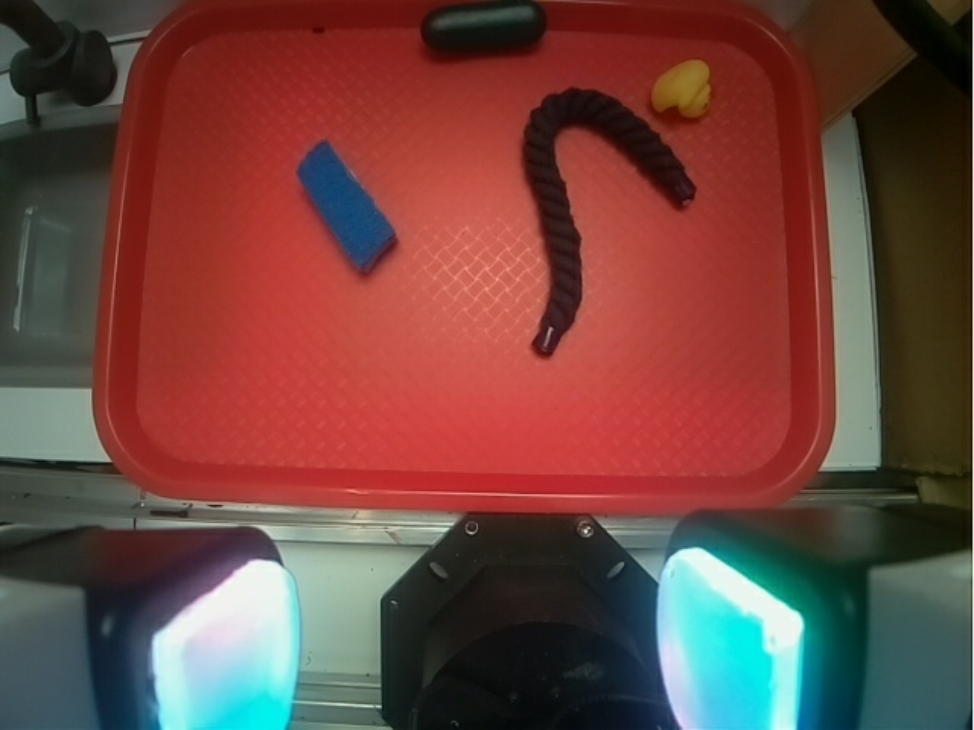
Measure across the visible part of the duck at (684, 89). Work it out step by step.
Actual span: about 3.5 cm
Edges: (652, 89), (711, 89)
Span in the image = 711 - 652 = 59 px
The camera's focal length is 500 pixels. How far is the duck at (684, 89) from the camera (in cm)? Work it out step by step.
Depth = focal length * actual span / span in the image = 500 * 3.5 / 59 = 29.7 cm
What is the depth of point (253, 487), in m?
0.27
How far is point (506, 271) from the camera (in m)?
0.29
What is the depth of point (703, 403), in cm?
28.2
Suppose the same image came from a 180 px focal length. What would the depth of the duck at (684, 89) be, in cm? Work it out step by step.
Depth = focal length * actual span / span in the image = 180 * 3.5 / 59 = 10.7 cm
